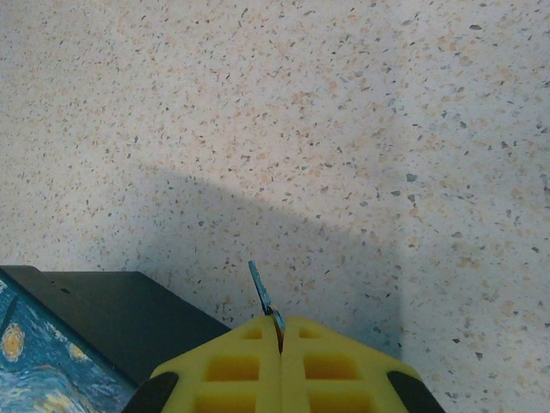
Q1. Can you tell how far point (474, 307) is from the camera?
Options: 13 centimeters | 6 centimeters | 1 centimeter | 3 centimeters
A1. 13 centimeters

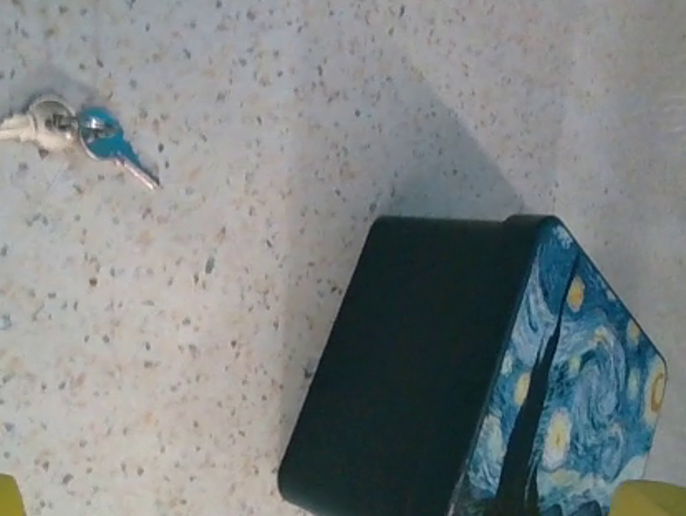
Q2. Can you tell how far the tin at (411, 374) is from the camera?
Options: 37 centimeters | 23 centimeters | 62 centimeters | 14 centimeters
A2. 23 centimeters

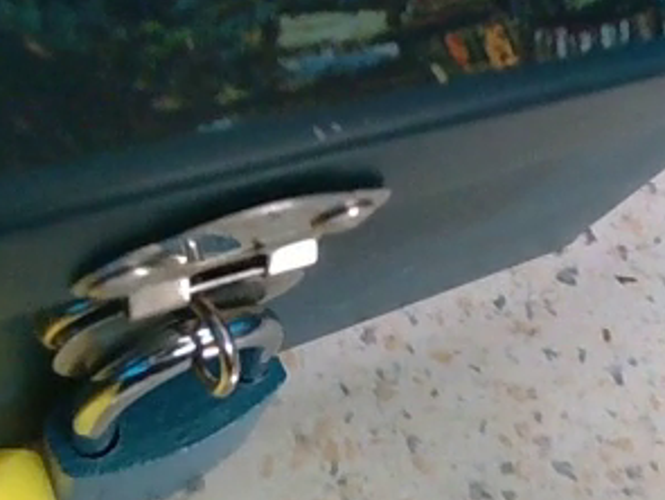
Q3. Can you tell how far point (52, 471) is from the camera?
Options: 6 centimeters | 3 centimeters | 4 centimeters | 10 centimeters
A3. 10 centimeters

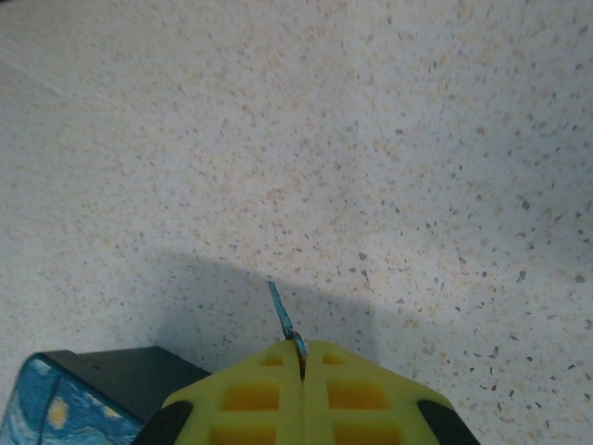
Q4. Can you tell how far point (217, 417) is from the camera?
A4. 6 centimeters

